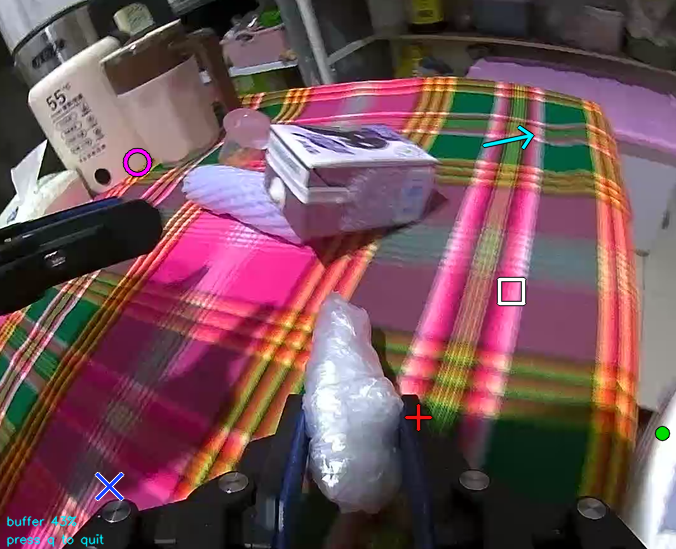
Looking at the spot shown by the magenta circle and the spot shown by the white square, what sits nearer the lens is the spot shown by the white square.
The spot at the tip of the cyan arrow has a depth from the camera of 9.3 in.
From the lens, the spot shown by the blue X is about 5.4 in away.
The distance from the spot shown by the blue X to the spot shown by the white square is 8.0 in.
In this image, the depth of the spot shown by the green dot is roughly 3.5 in.
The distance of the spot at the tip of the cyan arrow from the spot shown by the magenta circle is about 15.0 in.
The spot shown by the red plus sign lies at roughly 3.9 in from the camera.
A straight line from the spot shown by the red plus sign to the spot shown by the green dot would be 3.5 in long.
